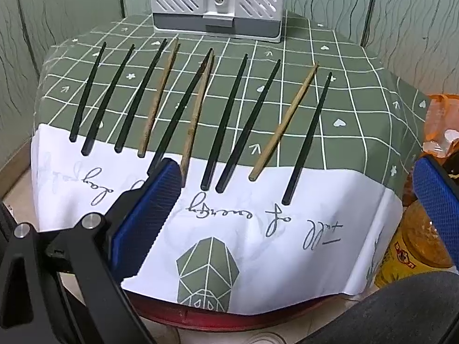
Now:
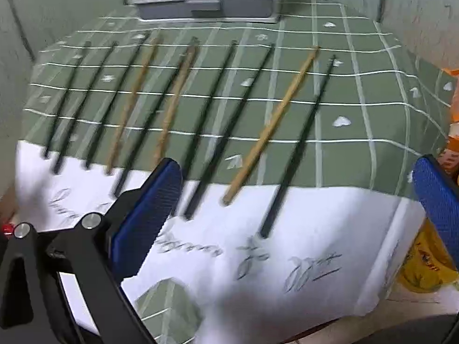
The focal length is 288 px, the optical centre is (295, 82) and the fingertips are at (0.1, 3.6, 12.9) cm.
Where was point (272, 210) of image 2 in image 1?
[291, 184]
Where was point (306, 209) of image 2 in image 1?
[317, 185]
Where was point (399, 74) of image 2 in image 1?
[383, 90]
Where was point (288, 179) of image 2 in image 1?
[301, 163]
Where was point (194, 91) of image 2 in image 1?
[215, 93]
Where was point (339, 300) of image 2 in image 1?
[337, 272]
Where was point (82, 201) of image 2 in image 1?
[115, 178]
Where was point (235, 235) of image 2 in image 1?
[262, 202]
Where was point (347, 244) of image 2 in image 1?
[347, 218]
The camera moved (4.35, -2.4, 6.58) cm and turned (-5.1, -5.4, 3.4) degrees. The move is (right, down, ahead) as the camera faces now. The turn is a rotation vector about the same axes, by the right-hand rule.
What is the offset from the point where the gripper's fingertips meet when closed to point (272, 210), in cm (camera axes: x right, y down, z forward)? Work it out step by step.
Same point in image 1: (291, 184)
Lens distortion: too large to triangulate
Depth ≈ 20.4 cm
Right of the camera ≈ -1.7 cm
Down from the camera ≈ 9.8 cm
Offset = (right, down, depth) − fingertips = (-1.7, 9.8, 20.4) − (0.1, 3.6, 12.9) = (-1.8, 6.2, 7.5) cm
Between the fingers? no
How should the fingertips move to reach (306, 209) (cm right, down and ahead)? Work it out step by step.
Same point in image 1: (317, 185)
Lens distortion: too large to triangulate
Depth ≈ 20.6 cm
Right of the camera ≈ 0.8 cm
Down from the camera ≈ 9.8 cm
Offset = (right, down, depth) − fingertips = (0.8, 9.8, 20.6) − (0.1, 3.6, 12.9) = (0.7, 6.2, 7.7) cm
Between the fingers? no
